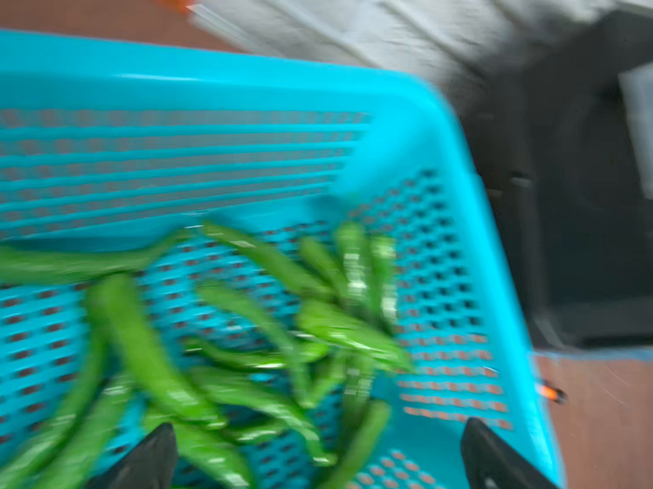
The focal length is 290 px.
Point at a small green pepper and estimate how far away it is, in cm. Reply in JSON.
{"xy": [226, 385], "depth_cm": 16.7}
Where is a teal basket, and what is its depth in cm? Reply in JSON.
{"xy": [83, 144], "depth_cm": 12.2}
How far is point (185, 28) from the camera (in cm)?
22.6
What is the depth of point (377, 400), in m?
0.206
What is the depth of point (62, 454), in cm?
13.5
